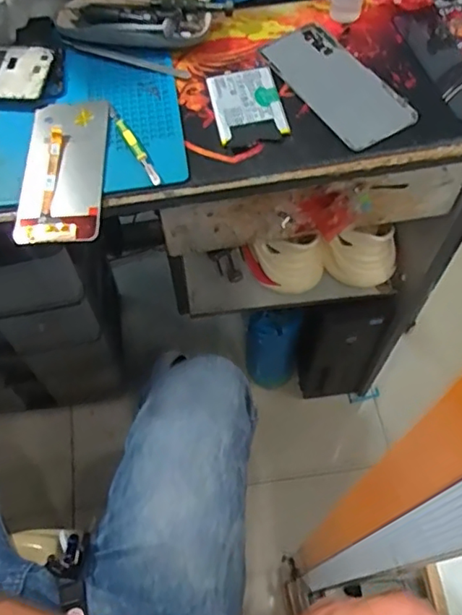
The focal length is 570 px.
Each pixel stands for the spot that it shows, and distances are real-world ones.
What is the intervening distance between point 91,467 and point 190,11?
82.2cm

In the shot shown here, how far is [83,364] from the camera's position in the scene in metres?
0.979

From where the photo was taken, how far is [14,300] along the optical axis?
76.0 cm

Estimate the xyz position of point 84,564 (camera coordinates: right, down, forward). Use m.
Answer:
(-0.130, 0.229, 0.504)

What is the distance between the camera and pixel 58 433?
3.592ft

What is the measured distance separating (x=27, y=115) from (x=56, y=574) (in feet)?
1.376

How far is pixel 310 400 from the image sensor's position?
1.116 metres

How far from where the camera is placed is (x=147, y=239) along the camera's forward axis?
1279 mm

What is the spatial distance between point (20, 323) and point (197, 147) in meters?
0.450

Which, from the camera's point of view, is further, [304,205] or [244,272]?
[244,272]

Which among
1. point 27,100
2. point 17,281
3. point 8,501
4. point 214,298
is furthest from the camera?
point 8,501

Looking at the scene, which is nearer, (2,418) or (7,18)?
(7,18)

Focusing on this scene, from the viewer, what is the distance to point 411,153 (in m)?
0.515

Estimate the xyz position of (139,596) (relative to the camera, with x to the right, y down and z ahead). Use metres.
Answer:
(-0.076, 0.239, 0.472)

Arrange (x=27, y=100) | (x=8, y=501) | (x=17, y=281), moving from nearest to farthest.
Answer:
(x=27, y=100) < (x=17, y=281) < (x=8, y=501)

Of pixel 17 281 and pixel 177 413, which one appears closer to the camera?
pixel 177 413

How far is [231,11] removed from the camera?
58.4cm

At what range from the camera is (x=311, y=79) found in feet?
1.822

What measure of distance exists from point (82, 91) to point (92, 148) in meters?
0.077

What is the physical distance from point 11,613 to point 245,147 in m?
0.401

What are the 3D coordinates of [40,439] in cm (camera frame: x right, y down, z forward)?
(-37.1, 25.5, 109.0)

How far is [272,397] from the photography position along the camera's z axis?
1120mm

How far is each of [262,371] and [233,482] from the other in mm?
545
